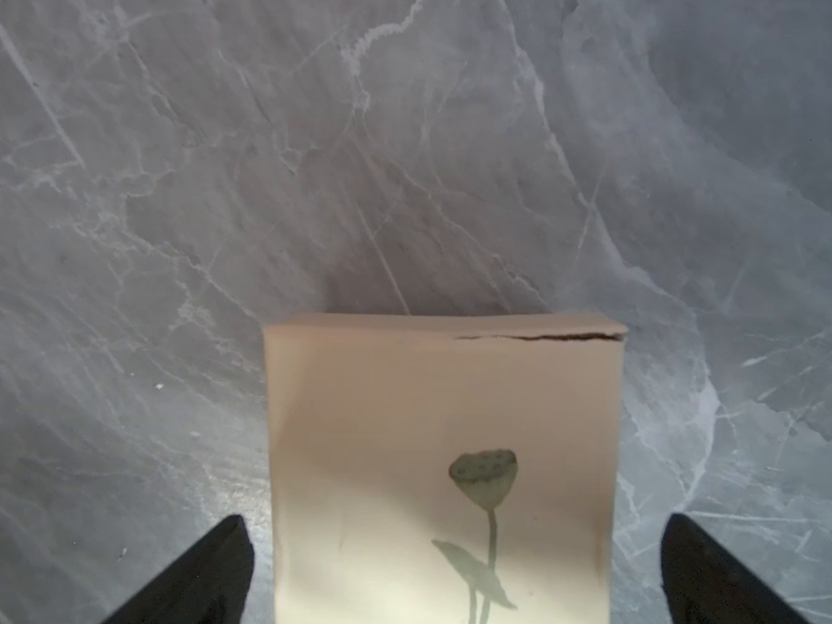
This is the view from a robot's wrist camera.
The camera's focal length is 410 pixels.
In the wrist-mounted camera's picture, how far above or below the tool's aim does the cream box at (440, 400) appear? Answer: Up 0.022m.
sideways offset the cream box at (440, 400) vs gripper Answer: Left 0.004m.
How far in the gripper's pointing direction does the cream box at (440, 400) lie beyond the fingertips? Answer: 0.019m.
